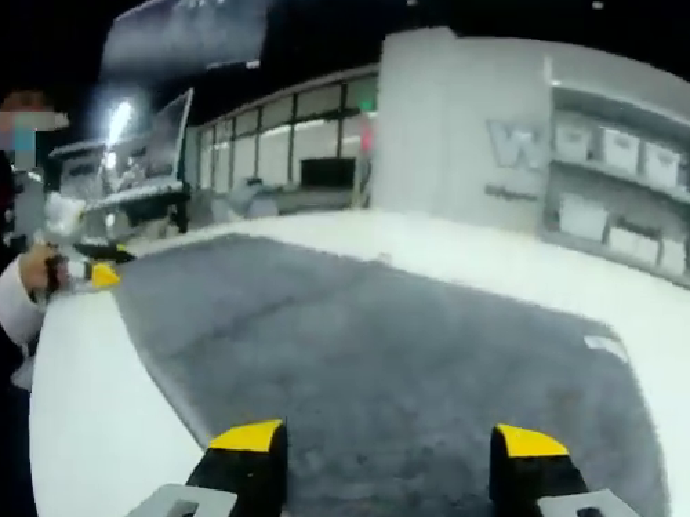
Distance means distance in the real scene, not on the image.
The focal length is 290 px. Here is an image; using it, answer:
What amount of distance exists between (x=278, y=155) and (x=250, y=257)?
4684mm

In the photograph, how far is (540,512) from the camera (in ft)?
0.13

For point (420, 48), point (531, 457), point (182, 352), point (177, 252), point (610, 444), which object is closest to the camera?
point (531, 457)

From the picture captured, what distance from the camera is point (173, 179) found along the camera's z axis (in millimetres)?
620

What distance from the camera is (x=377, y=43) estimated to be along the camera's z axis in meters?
2.90

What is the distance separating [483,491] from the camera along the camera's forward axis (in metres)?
0.09

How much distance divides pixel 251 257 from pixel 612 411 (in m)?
0.47

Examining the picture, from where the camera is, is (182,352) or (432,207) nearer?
(182,352)

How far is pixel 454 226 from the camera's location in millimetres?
895

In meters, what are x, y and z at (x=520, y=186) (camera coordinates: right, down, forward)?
(1.541, -0.695, 2.232)

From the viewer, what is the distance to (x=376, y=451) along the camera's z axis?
118mm

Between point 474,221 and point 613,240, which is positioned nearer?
point 613,240

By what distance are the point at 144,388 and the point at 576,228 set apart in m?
2.44

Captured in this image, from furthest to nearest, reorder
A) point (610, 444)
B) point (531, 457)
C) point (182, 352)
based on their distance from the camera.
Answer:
point (182, 352)
point (610, 444)
point (531, 457)

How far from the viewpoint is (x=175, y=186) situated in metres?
0.62

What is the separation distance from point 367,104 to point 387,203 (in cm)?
161.3

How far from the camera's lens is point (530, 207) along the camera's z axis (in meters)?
2.20

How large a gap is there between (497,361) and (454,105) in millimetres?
2892

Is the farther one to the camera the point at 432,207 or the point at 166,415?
the point at 432,207

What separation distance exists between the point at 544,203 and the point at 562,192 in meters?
0.66

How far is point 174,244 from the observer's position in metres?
0.56

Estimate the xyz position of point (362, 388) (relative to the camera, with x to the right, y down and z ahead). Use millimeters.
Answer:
(9, 79, 166)

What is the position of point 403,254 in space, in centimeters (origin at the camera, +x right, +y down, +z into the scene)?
(10.0, -0.8, 49.5)
